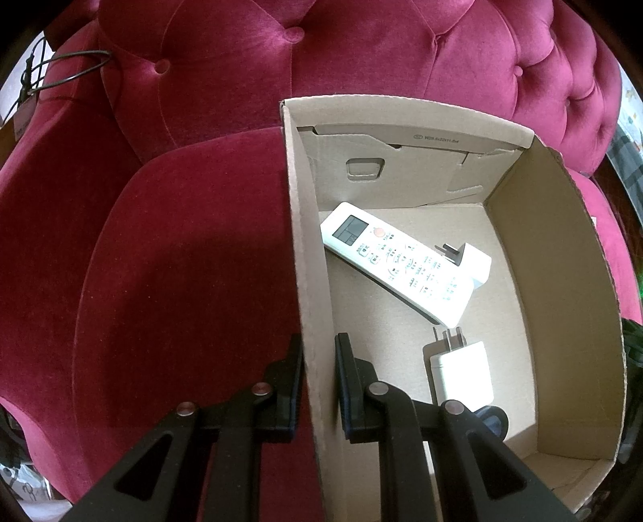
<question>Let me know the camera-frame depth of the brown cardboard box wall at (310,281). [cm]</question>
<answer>roughly 8 cm</answer>
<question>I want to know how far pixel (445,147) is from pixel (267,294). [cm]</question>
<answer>roughly 18 cm</answer>
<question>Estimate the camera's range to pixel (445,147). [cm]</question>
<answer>roughly 15 cm</answer>
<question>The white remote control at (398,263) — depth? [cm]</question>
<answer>roughly 18 cm</answer>
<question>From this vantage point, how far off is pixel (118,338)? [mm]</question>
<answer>roughly 175 mm</answer>
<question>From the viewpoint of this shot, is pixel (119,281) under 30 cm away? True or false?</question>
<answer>true</answer>
